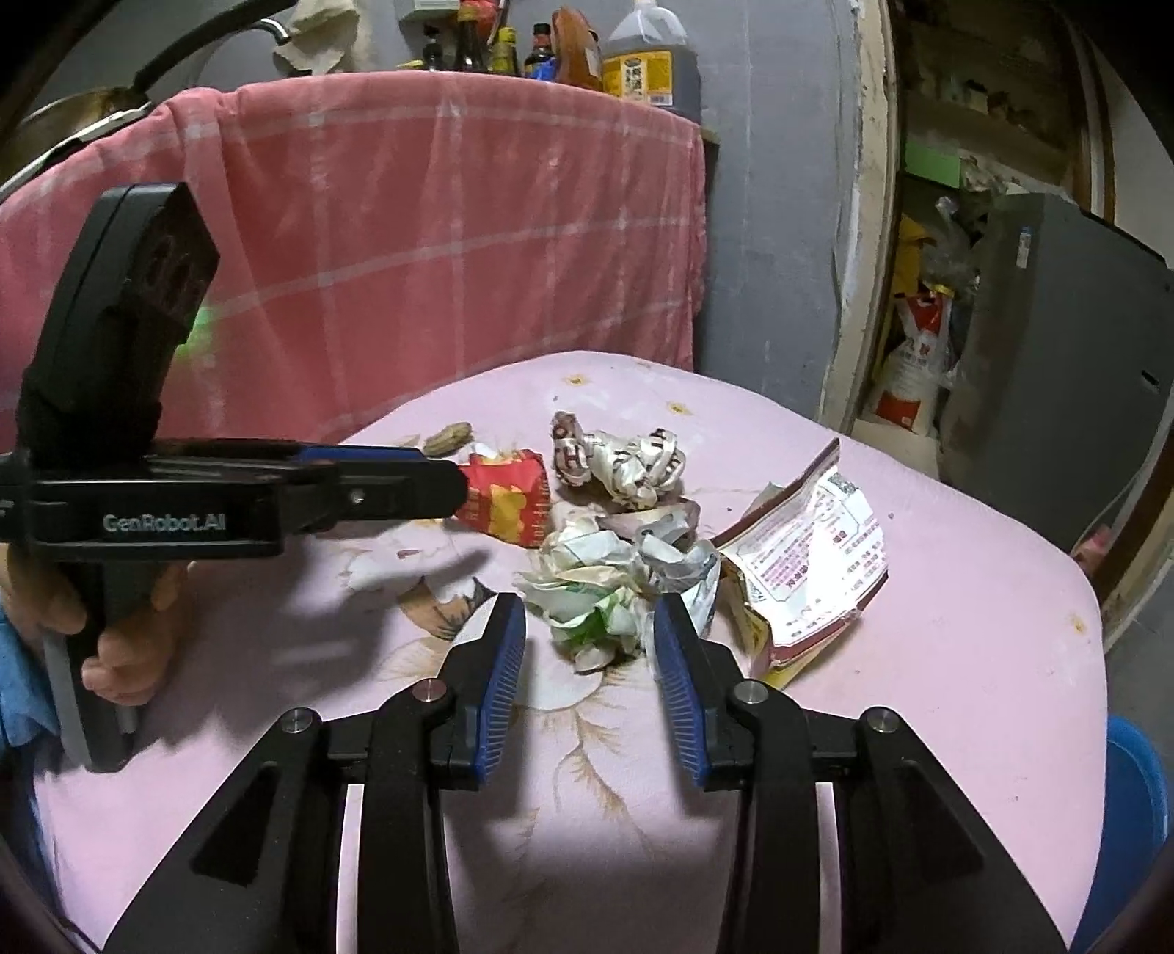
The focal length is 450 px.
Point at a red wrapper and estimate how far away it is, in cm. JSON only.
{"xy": [507, 505], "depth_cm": 17.1}
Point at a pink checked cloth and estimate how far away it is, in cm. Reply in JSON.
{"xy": [409, 233], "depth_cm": 25.6}
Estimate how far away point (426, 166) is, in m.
0.236
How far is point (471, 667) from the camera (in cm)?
8.6
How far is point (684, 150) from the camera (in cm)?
43.0
